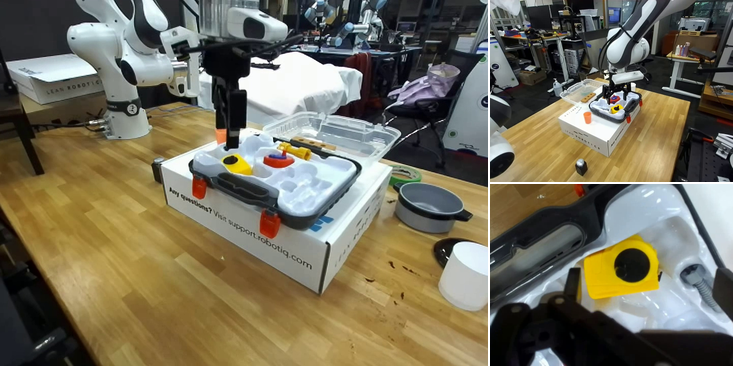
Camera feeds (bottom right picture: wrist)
What would you say the width of the black disc near (x=633, y=265) is? Answer in centimetres. Number only. Answer: 3.0
What's the distance to the grey bolt near (x=701, y=286) from the camera position? Answer in centimetres. Number only. Answer: 20.9
Could you estimate how far the carry handle near (x=526, y=231) is from the camera? Answer in centimetres. Number only. Answer: 18.7
how far between the carry handle near (x=526, y=231) and the black disc near (x=633, y=265)
Answer in centimetres. Number only. Answer: 8.9
